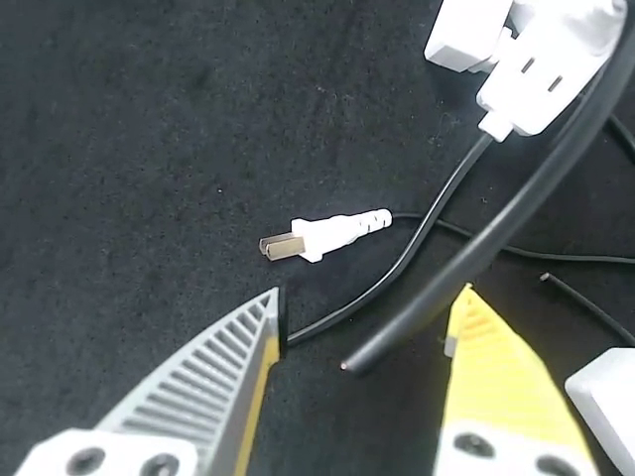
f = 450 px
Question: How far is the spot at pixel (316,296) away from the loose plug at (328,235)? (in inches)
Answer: 1.0 inches

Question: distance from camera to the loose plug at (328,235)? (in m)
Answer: 0.171 meters

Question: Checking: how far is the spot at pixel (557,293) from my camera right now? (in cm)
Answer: 18.5 centimeters

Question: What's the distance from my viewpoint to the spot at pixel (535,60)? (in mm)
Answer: 167 millimeters

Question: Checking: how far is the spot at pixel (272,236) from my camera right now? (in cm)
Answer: 18.4 centimeters

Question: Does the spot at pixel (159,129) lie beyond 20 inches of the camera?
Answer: nope

